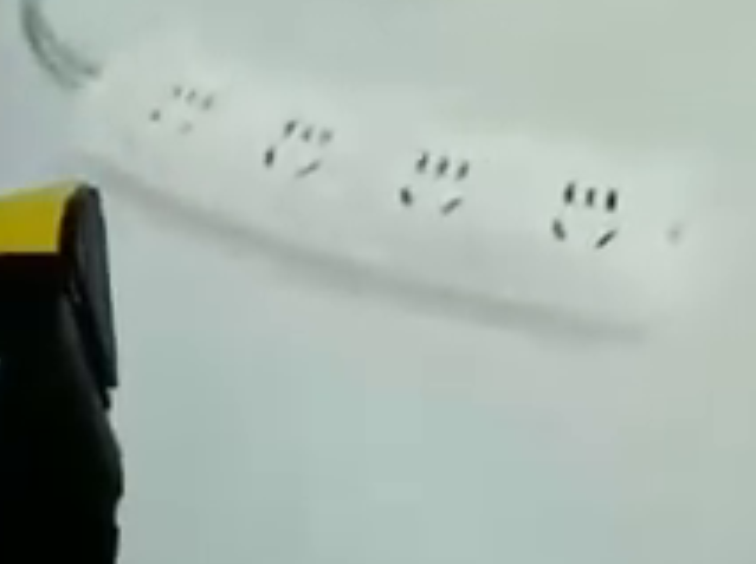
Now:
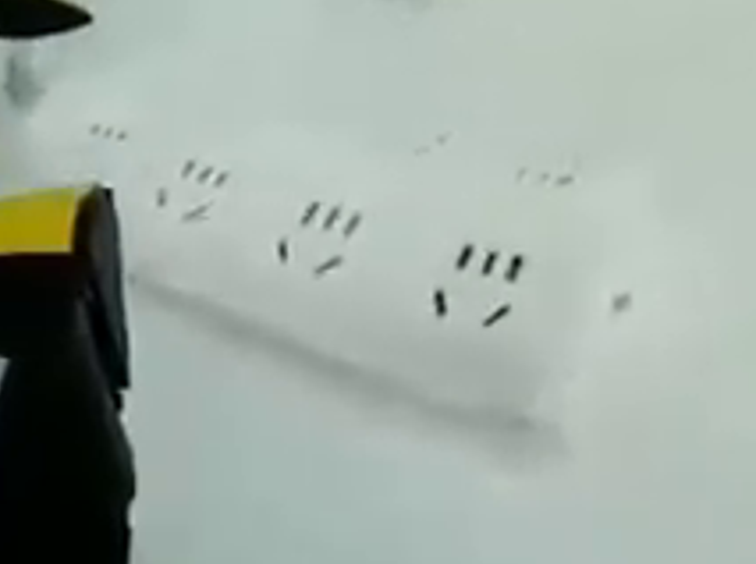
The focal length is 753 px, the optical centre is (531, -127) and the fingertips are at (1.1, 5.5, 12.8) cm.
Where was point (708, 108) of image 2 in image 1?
[694, 97]
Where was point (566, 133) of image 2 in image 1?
[567, 116]
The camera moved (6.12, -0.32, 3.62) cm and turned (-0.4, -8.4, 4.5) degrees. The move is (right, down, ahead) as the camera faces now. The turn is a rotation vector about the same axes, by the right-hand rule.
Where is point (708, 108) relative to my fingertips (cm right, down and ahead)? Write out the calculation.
Match in image 1: (694, 97)
Lens distortion: significant, but it mostly cancels in the depth
Without the rotation = (694, 97) rotated by (0.4, 8.4, -4.5) degrees = (832, 83)
Disparity in x = 832 - 708 = 124 px
Pixels from centre = 832 - 531 = 301 px
Depth = (focal length * move right - pixels from centre * move ahead) / disparity = (753 * 6.12 - 301 * 3.62) / 124 = (4608.36 - 1089.62) / 124 = 3518.74 / 124 = 28.4 cm
Right of the camera ≈ 7.0 cm
Down from the camera ≈ 9.4 cm
Offset = (right, down, depth) - fingertips = (7.0, 9.4, 28.4) - (1.1, 5.5, 12.8) = (5.9, 3.9, 15.6) cm
Between the fingers? no
